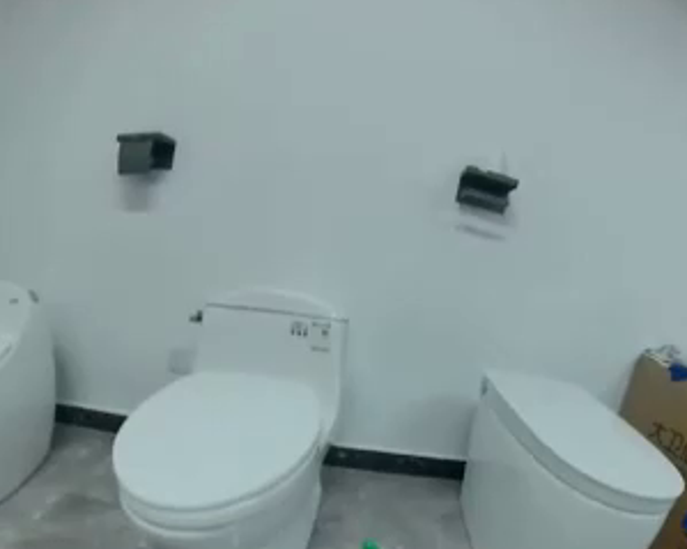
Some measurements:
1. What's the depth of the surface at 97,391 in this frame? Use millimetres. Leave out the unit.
1299
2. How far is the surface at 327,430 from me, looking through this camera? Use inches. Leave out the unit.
28.7
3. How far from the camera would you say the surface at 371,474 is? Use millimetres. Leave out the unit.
1160
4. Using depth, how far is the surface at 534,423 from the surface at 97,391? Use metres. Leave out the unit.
1.608
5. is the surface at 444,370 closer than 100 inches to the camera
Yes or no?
Yes.
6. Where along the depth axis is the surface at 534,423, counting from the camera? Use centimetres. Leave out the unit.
64.2
